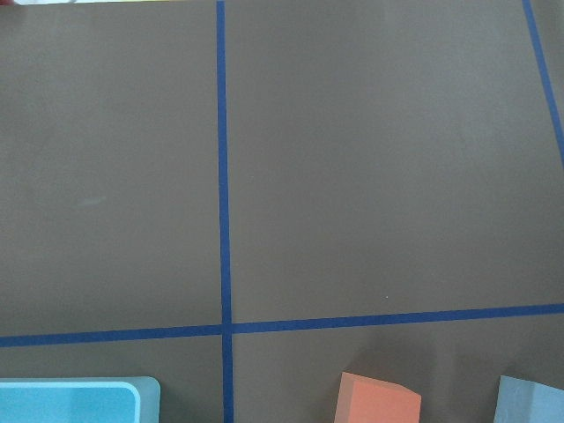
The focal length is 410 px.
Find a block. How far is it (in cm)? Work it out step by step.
Location: (367, 400)
Edges: (338, 397), (420, 405)
Size in pixels = √((420 − 338)² + (405 − 397)²) = 82 px
Actual size ≈ 7.6 cm
Depth = focal length × actual size / size in pixels = 410 × 7.6 / 82 = 38.0 cm
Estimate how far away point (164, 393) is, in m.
0.403
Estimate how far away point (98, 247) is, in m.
0.434
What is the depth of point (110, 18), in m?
0.501
